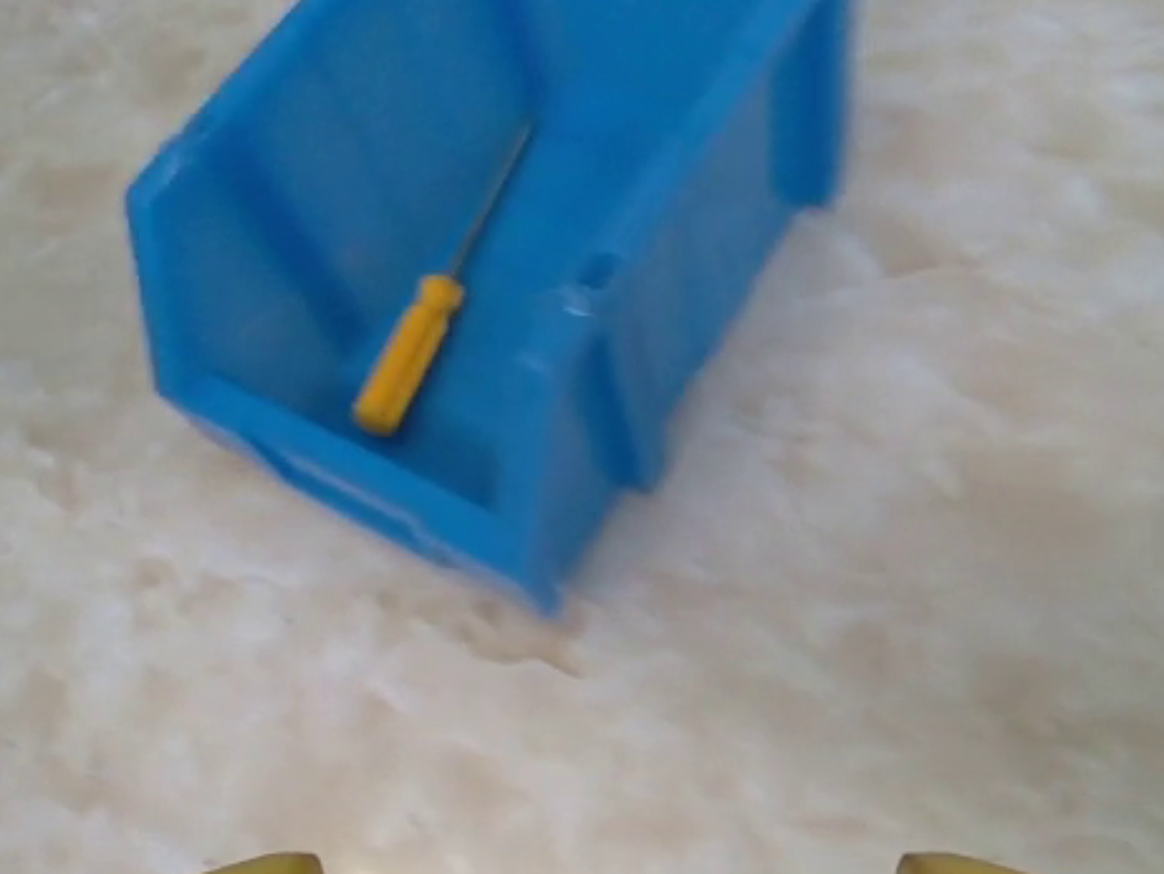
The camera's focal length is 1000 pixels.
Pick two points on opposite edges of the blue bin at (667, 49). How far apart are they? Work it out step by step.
Physical size ≈ 17.6 cm
Edges: (286, 18), (744, 300)
Apparent size = √((744 - 286)² + (300 - 18)²) = 538 px
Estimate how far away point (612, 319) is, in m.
0.251
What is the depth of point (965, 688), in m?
0.297
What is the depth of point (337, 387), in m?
0.382
